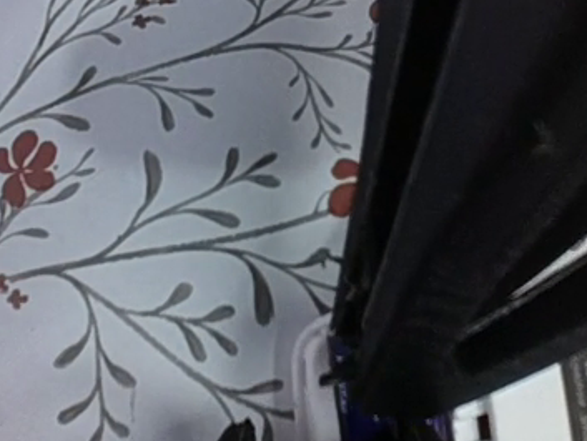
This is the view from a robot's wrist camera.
Input: which is nearer, the point at x=278, y=328 or the point at x=536, y=5
Output: the point at x=536, y=5
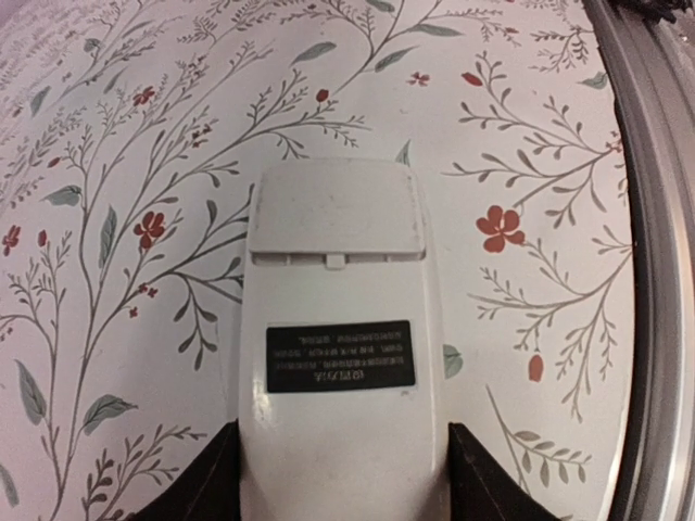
Input: which is nearer, the point at x=116, y=130 or the point at x=130, y=389
Output: the point at x=130, y=389
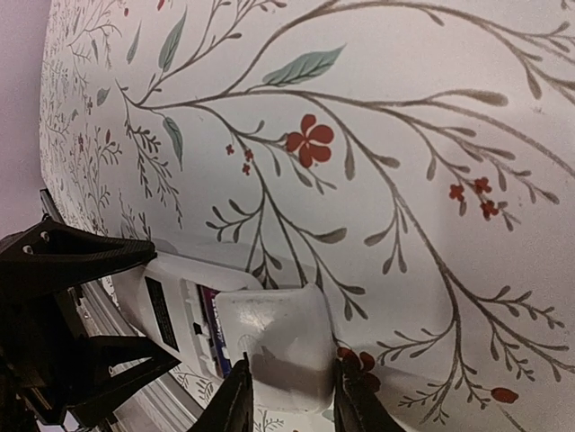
Input: which is nearer, the point at x=369, y=202 or the point at x=96, y=14
Output: the point at x=369, y=202
